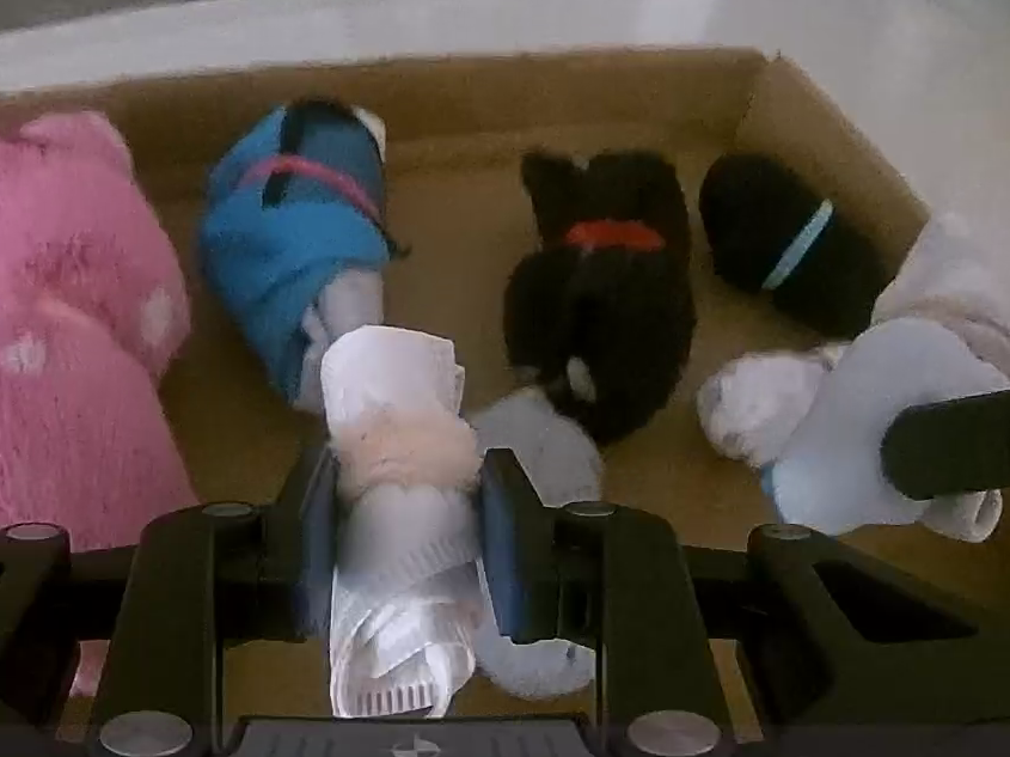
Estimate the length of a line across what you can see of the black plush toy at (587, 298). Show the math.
Real size ≈ 5.1 cm
Edge pixels: (506, 298), (692, 298)
Size in the image = 692 − 506 = 186 px
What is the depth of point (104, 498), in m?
0.153
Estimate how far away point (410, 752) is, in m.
0.059
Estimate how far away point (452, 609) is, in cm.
13.0
